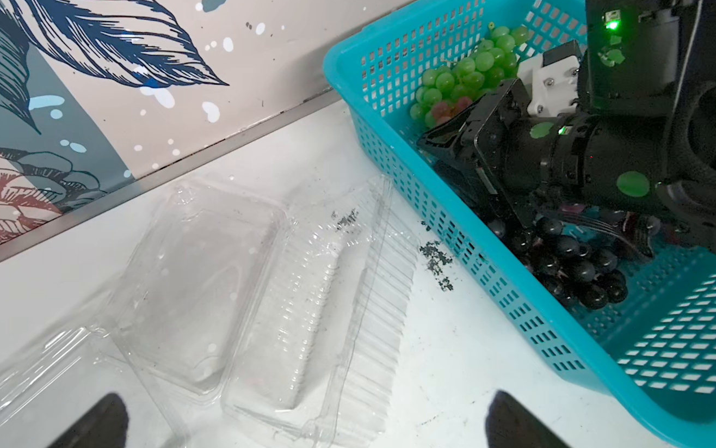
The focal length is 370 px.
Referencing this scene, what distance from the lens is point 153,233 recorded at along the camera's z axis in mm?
353

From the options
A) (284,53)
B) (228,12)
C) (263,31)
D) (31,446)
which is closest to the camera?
(31,446)

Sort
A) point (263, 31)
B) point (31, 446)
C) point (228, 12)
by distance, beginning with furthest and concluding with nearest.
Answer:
point (263, 31) → point (228, 12) → point (31, 446)

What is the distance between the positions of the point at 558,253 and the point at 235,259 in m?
0.287

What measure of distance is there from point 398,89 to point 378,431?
1.035 ft

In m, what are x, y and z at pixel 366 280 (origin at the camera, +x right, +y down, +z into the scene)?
(0.004, 0.048, 0.349)

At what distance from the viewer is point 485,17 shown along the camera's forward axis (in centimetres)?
42.6

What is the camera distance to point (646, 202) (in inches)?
8.89

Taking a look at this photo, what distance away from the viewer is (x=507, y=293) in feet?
0.989

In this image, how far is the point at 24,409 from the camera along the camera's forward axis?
275 mm

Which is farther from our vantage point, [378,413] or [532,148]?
[378,413]

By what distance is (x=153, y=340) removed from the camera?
30.8 cm

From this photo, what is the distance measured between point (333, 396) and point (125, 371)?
0.178 metres

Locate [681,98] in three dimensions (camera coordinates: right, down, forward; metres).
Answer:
(0.152, -0.057, 0.198)

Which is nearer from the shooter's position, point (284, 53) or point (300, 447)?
point (300, 447)

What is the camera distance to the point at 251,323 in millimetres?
322

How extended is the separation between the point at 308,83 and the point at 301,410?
1.147ft

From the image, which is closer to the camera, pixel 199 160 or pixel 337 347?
pixel 337 347

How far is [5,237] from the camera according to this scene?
0.356 meters

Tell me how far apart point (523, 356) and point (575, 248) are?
9.4 centimetres

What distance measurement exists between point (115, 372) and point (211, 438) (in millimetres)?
101

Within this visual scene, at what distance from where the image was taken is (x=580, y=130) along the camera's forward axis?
0.850ft

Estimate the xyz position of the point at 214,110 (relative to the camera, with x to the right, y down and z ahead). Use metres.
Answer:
(-0.170, -0.126, 0.405)
